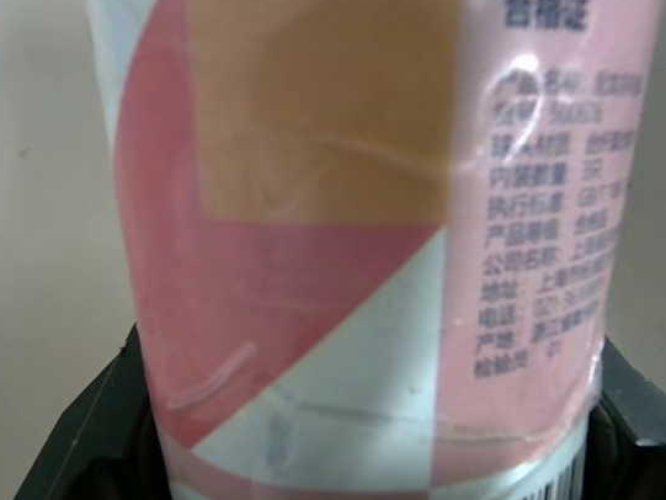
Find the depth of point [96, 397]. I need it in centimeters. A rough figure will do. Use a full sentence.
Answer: The camera is separated from point [96, 397] by 6 cm.
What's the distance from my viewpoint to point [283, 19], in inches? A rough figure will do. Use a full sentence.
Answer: Seen from the camera, point [283, 19] lies at a depth of 2 in.
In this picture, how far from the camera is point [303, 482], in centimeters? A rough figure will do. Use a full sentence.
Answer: In this image, the depth of point [303, 482] is roughly 5 cm.
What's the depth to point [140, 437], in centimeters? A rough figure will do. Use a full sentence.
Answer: From the viewpoint of this photo, point [140, 437] is 6 cm away.
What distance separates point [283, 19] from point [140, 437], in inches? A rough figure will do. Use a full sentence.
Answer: The vector from point [283, 19] to point [140, 437] has a length of 2 in.
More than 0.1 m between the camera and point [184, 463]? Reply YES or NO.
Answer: NO
